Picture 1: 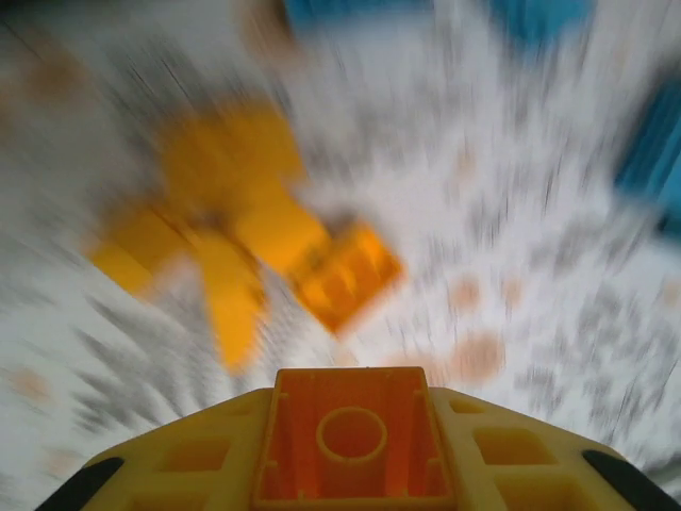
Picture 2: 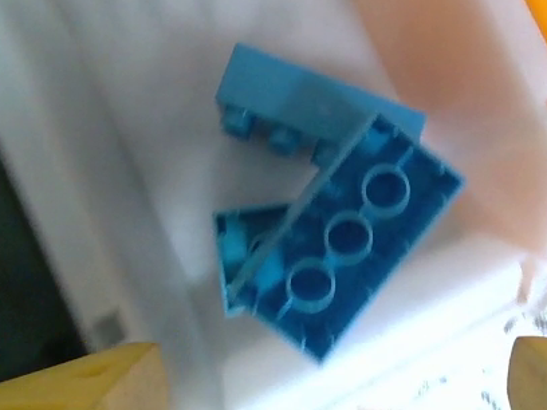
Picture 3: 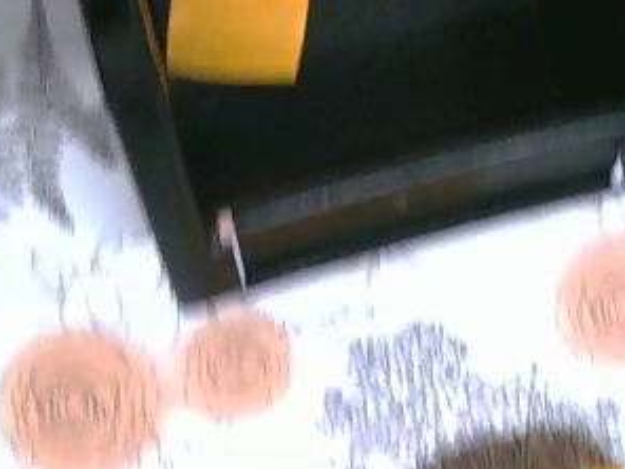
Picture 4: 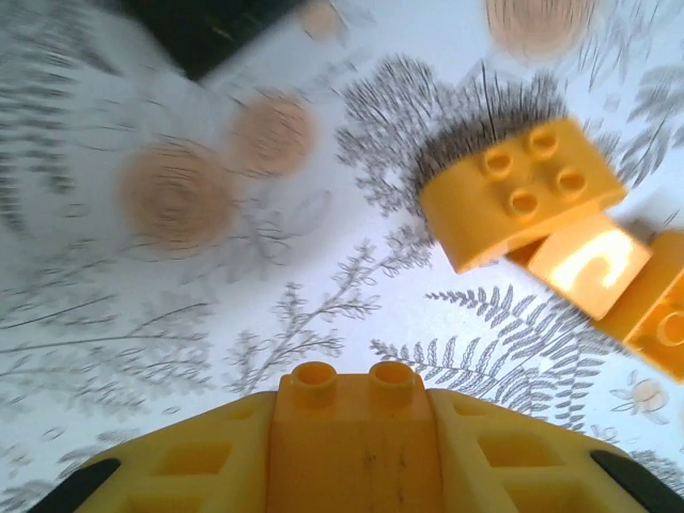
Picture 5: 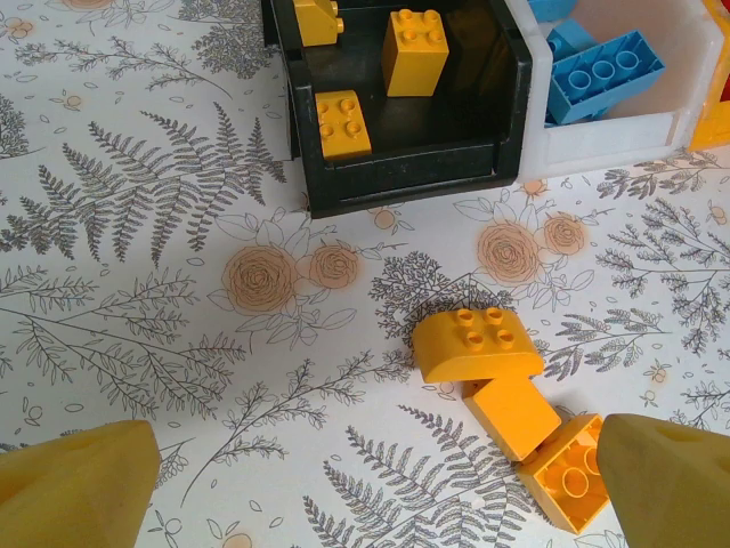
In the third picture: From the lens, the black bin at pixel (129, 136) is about 0.13 m away.
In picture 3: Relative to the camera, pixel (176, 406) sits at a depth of 0.21 m.
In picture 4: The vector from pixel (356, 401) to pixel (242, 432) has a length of 0.02 m.
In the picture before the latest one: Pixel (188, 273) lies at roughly 0.16 m from the camera.
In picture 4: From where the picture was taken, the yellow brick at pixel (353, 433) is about 0.07 m away.
